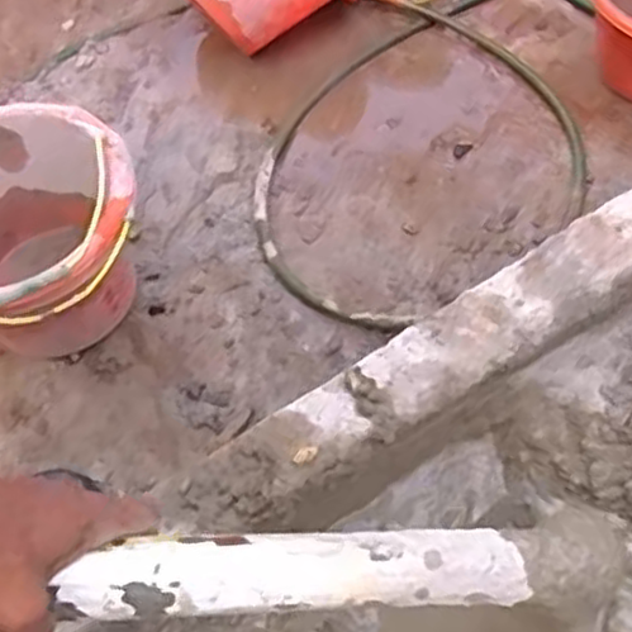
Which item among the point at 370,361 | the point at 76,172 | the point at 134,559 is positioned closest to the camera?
the point at 134,559

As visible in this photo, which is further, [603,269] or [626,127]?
[626,127]

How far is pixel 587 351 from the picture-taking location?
82.0 centimetres

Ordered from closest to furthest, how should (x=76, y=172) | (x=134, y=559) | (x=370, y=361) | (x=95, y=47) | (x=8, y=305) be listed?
(x=134, y=559) < (x=370, y=361) < (x=8, y=305) < (x=76, y=172) < (x=95, y=47)

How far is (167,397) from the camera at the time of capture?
3.326 feet

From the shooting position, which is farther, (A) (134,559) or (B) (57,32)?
(B) (57,32)

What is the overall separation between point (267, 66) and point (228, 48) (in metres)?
0.070

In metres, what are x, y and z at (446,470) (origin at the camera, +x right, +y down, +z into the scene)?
(0.135, 0.156, 0.849)

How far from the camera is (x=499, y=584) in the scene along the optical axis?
0.481 metres

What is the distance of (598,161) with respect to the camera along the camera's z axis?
1072 mm

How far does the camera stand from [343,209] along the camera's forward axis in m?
1.113

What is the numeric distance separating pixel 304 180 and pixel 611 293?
508 mm

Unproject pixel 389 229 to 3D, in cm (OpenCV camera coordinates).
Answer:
(9.8, -11.4, 108.5)

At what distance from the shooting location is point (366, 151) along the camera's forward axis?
1159mm

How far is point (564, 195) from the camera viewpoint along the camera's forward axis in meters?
1.033

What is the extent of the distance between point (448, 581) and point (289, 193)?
29.21 inches

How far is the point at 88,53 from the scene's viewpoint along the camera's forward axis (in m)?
1.260

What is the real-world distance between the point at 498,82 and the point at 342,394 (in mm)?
653

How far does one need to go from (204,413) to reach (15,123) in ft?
1.311

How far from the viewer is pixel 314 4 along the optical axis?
3.761 ft

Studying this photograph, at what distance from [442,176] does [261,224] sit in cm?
25.0

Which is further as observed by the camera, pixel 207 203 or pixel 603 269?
pixel 207 203

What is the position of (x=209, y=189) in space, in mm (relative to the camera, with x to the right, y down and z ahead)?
(-141, -174, 1150)
